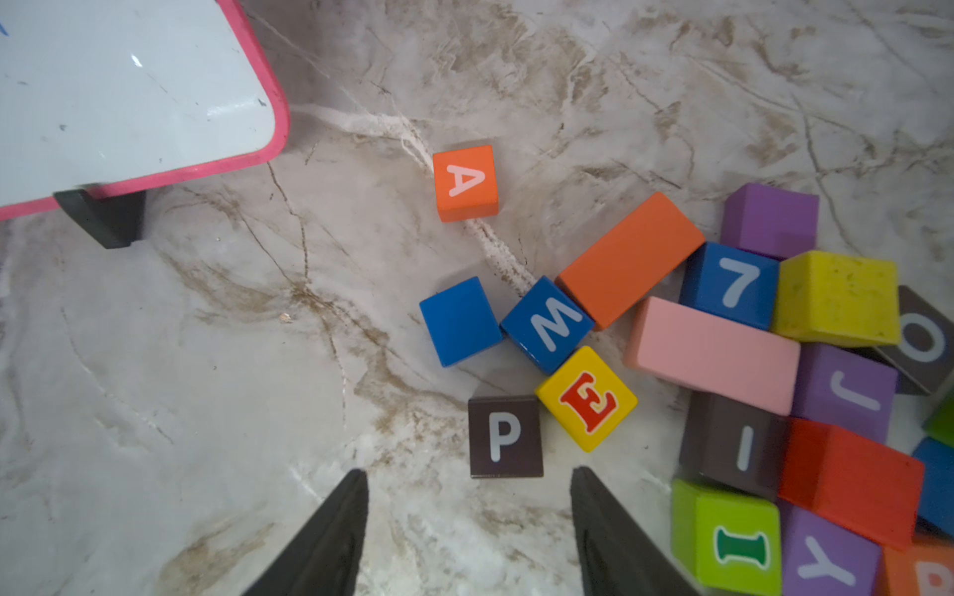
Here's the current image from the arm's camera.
Input: A curtain drawn sideways across the camera's view hides the orange-red block at 849,479 sooner than the cube at 548,326. Was it drawn from the right or left?
Output: right
Input: If the cube at 548,326 stays put and the orange-red block at 849,479 is nudged sideways toward it, is the orange-red block at 849,479 nudged left or right?
Output: left
